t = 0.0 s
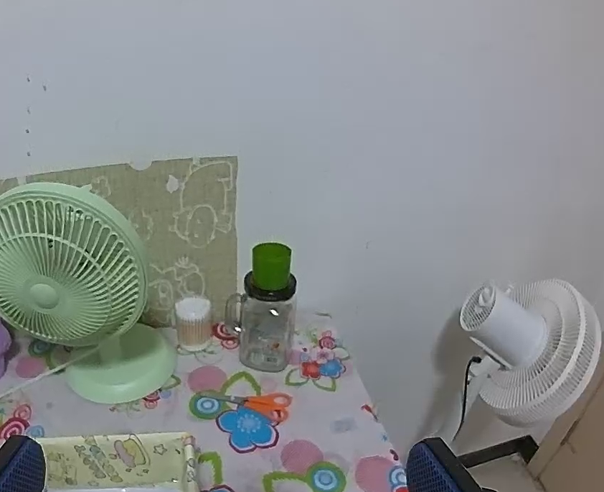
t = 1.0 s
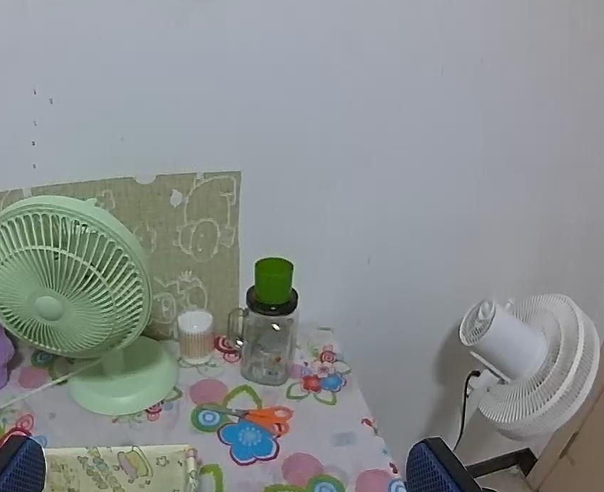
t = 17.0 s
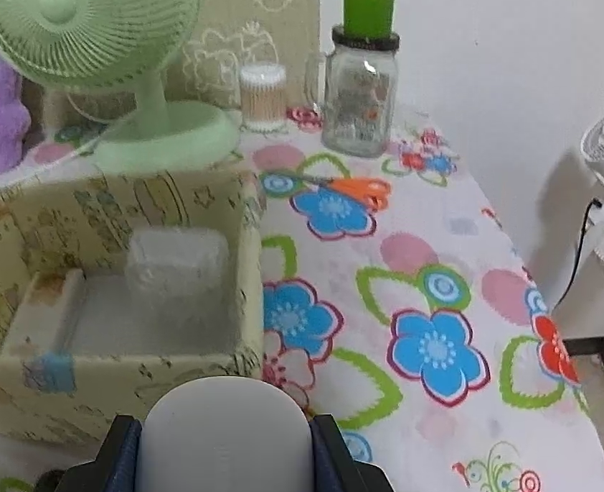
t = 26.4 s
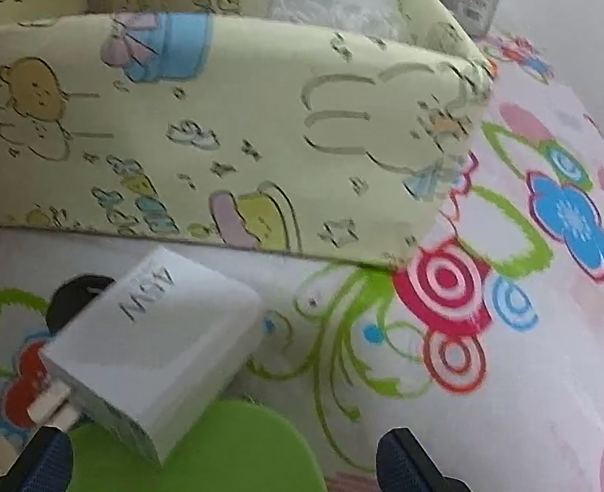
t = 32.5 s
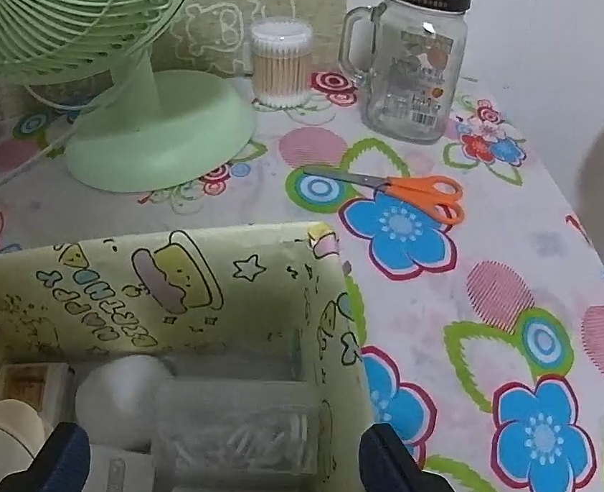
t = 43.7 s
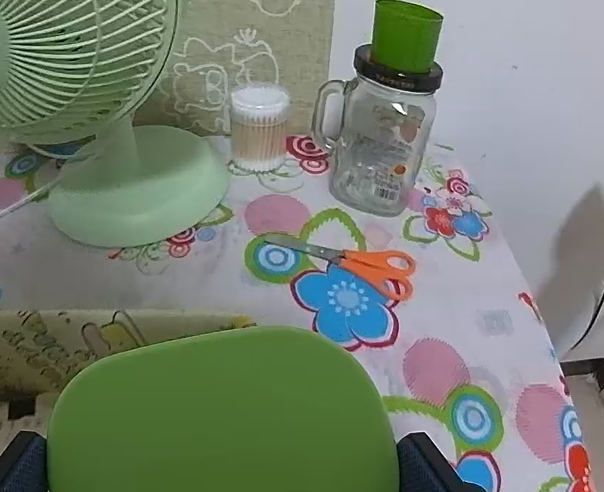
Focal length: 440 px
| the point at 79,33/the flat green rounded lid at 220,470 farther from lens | point at 79,33 |
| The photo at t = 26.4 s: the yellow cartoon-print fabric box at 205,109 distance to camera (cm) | 12 |
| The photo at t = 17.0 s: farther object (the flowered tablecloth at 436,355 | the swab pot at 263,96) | swab pot |
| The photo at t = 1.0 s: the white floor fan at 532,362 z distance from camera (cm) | 71 |
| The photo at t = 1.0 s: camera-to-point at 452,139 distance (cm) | 72 |
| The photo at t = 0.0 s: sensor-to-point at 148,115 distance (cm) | 57 |
